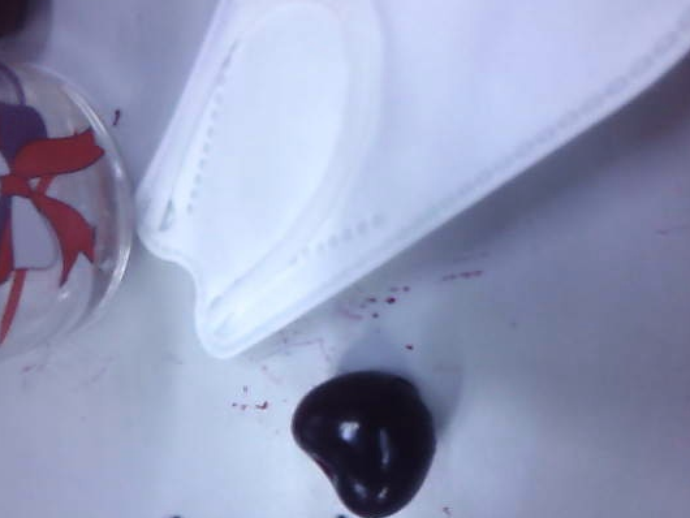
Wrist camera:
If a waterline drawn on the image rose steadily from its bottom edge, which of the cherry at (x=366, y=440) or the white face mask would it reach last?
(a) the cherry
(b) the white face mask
b
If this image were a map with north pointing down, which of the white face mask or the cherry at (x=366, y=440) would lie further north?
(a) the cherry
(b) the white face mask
a
